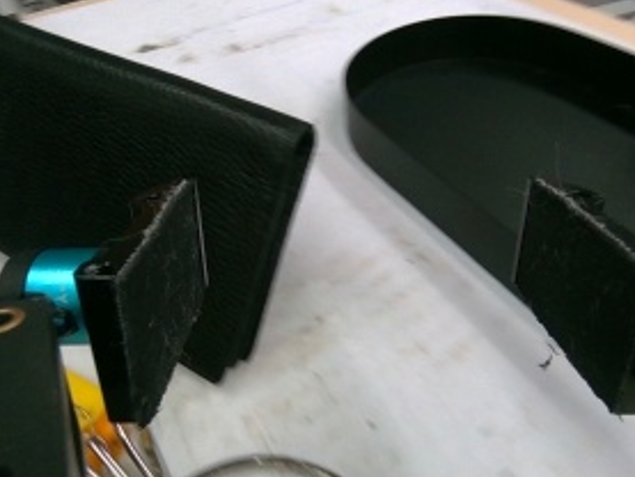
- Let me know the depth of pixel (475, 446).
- 16.2 centimetres.
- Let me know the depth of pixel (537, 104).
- 29.9 centimetres.
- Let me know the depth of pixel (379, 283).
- 21.2 centimetres.
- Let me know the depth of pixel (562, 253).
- 9.2 centimetres.
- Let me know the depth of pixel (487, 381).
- 17.7 centimetres.
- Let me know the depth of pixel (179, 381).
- 18.6 centimetres.
